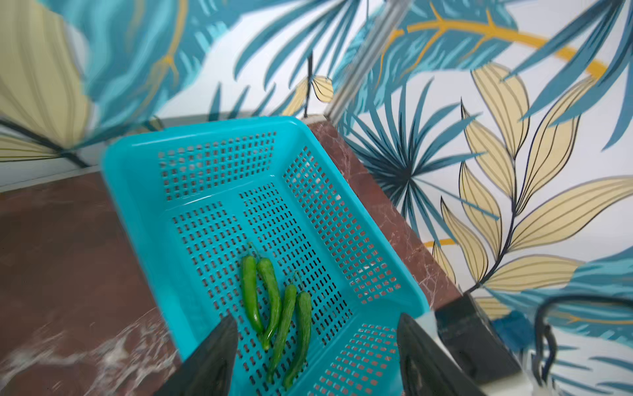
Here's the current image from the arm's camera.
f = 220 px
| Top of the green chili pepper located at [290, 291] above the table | 1 in |
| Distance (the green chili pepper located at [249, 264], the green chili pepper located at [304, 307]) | 4 in |
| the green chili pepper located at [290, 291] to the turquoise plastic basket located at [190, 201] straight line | 7 in |
